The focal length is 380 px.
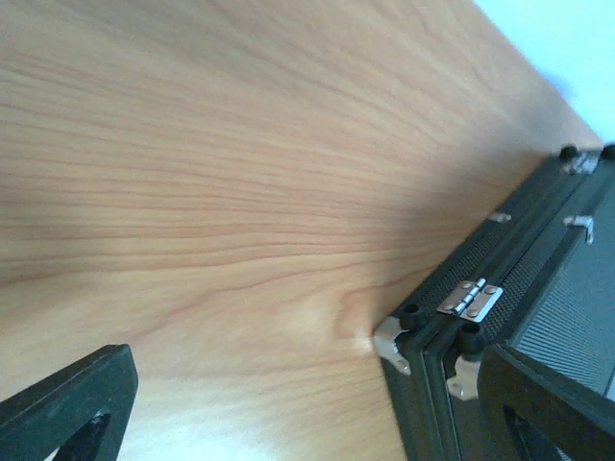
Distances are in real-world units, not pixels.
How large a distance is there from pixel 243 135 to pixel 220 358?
0.292 feet

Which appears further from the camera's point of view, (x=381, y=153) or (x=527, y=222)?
(x=527, y=222)

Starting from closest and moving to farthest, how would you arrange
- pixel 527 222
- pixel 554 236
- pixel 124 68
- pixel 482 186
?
pixel 124 68 < pixel 554 236 < pixel 527 222 < pixel 482 186

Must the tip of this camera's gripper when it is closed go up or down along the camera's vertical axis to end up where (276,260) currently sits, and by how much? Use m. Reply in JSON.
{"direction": "up", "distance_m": 0.022}

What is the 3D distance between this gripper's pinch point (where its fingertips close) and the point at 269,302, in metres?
0.070

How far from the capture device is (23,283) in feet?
0.347

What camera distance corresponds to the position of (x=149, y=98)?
0.123 meters

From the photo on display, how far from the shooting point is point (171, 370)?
0.449 ft

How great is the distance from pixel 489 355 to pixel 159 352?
106 mm

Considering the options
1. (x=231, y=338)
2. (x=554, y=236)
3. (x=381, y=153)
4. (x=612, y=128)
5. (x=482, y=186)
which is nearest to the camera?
(x=231, y=338)

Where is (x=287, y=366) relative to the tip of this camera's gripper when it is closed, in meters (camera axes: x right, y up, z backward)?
(-0.008, -0.027, -0.078)

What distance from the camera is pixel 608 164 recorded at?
0.307 metres

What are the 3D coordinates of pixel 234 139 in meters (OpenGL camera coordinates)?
(-0.027, 0.036, -0.146)

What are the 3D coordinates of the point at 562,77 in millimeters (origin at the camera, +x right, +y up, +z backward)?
(250, 150, -359)

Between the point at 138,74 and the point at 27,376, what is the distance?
0.097m

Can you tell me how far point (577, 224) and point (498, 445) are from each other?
21.5 centimetres

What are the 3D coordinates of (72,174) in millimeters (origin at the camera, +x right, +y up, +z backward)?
(-69, 17, -111)

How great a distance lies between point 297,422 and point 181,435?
6.0 cm

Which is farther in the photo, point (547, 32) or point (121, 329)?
point (547, 32)

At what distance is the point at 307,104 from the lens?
168mm

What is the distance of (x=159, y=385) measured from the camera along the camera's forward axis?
13.4 cm

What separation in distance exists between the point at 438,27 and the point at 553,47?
15.8 cm

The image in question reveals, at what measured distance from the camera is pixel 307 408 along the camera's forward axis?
18.4 centimetres

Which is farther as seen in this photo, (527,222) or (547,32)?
(547,32)

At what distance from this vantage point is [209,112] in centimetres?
13.7

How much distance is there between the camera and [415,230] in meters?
0.237

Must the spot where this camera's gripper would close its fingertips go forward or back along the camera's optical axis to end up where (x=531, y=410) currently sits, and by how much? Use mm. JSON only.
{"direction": "back", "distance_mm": 22}
